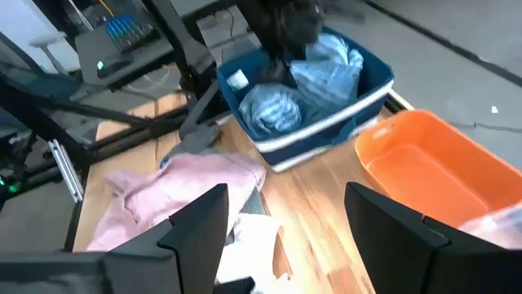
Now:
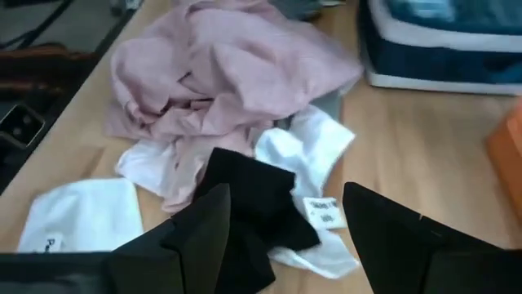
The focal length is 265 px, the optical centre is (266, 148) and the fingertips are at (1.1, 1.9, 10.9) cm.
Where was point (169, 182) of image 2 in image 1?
out of view
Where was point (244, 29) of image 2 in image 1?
[167, 194]
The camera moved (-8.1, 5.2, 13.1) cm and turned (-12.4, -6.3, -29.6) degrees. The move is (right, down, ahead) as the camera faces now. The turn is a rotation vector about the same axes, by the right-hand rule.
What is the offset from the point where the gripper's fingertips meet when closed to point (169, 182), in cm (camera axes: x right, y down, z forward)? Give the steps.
Match in image 1: out of view, so can't triangulate
Depth: about 31.3 cm
Right of the camera = (x - centre x) * depth / focal length = (169 - 266) * 31.3 / 265 = -11.5 cm
Down from the camera = (y - centre y) * depth / focal length = (182 - 148) * 31.3 / 265 = 4.0 cm
Offset = (right, down, depth) - fingertips = (-11.5, 4.0, 31.3) - (1.1, 1.9, 10.9) = (-12.6, 2.1, 20.4) cm
Between the fingers? no
